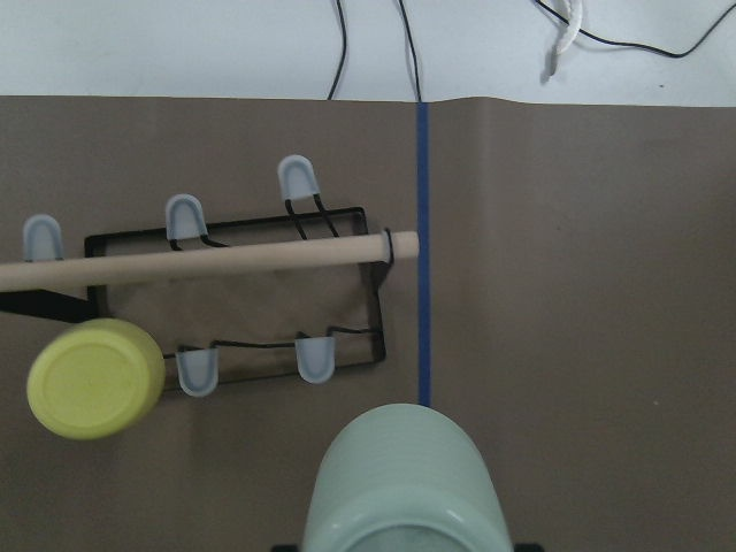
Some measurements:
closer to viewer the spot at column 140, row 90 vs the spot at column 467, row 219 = The spot at column 467, row 219.
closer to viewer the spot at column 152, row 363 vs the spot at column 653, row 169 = The spot at column 152, row 363.
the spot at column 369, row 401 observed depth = 16.9 inches.
